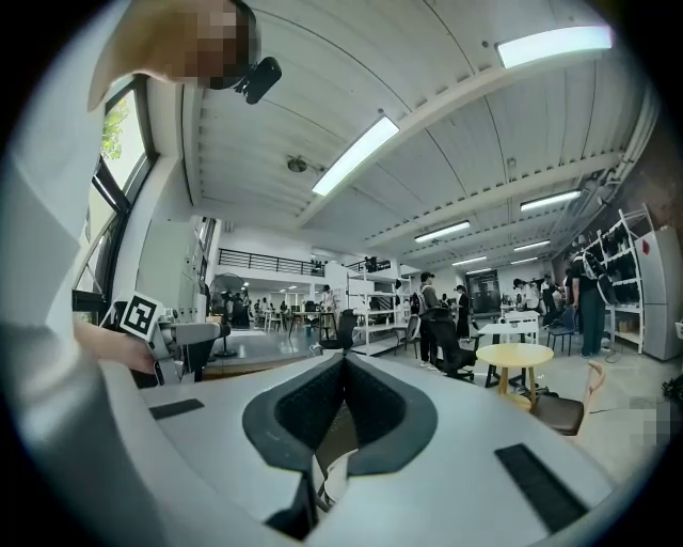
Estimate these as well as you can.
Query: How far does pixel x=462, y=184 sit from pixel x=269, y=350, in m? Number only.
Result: 4.324
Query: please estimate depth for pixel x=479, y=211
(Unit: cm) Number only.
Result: 248.1
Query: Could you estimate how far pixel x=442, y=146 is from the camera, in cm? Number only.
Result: 139.8
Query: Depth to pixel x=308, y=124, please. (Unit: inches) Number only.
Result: 48.3
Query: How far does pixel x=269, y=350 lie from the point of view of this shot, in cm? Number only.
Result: 266.9
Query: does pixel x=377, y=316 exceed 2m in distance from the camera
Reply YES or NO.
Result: YES
